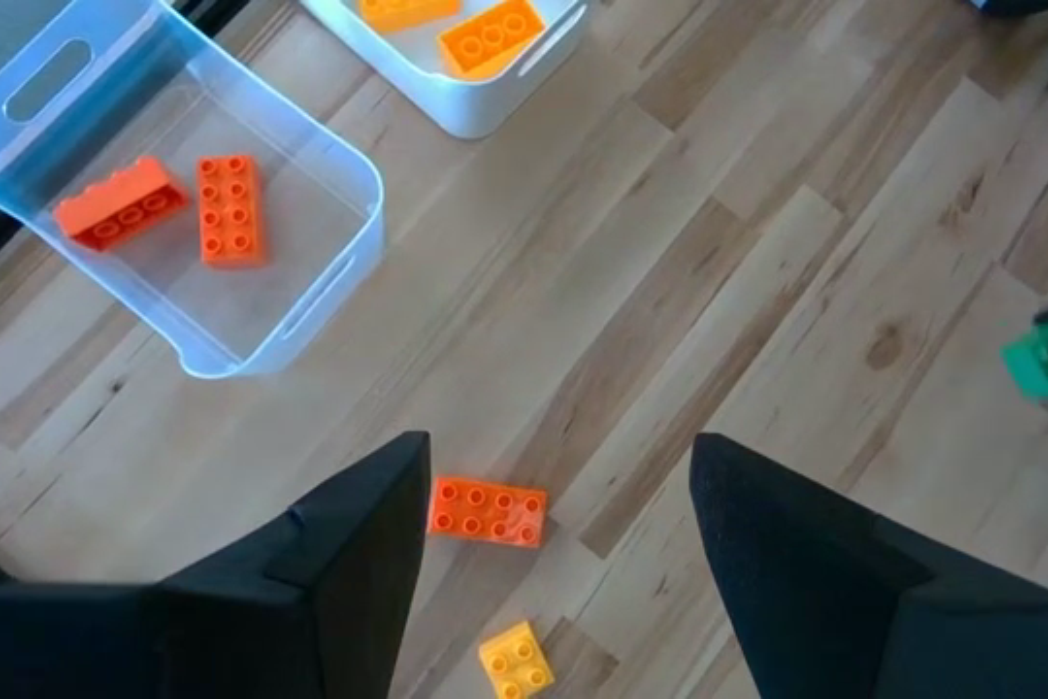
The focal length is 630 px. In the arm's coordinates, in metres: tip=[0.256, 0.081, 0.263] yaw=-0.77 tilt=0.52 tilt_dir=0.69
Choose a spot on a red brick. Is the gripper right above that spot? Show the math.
Red brick: at (486, 509)
Spot straight below the gripper: (507, 465)
Offset right in the picture: about -0.012 m
Offset up in the picture: about -0.025 m
Picture right, in the arm's axes = (cos(yaw), sin(yaw)) = (cos(-0.77), sin(-0.77)) = (0.718, -0.696)
Picture up, in the arm's axes = (-sin(yaw), cos(yaw)) = (0.696, 0.718)
Move = offset right * picture right + offset up * picture up = -0.012 * (0.718, -0.696) + (-0.025) * (0.696, 0.718) = (-0.026, -0.010) m
New position = tip + move = (0.256, 0.081) + (-0.026, -0.010) = (0.230, 0.071) m
Length of the move = sqrt((-0.026)^2 + (-0.010)^2) = 0.028 m
Lined up (within 0.02 m)? 0.028 >= 0.02, so no
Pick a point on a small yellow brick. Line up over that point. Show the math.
Small yellow brick: at (515, 659)
Spot straight below the gripper: (507, 465)
Offset right in the picture: about 0.004 m
Offset up in the picture: about -0.108 m
Picture right, in the arm's axes = (cos(yaw), sin(yaw)) = (cos(-0.77), sin(-0.77)) = (0.718, -0.696)
Picture up, in the arm's axes = (-sin(yaw), cos(yaw)) = (0.696, 0.718)
Move = offset right * picture right + offset up * picture up = 0.004 * (0.718, -0.696) + (-0.108) * (0.696, 0.718) = (-0.072, -0.080) m
New position = tip + move = (0.256, 0.081) + (-0.072, -0.080) = (0.184, 0.001) m
Length of the move = sqrt((-0.072)^2 + (-0.080)^2) = 0.108 m
Lined up already (within 0.02 m)? 0.108 >= 0.02, so no
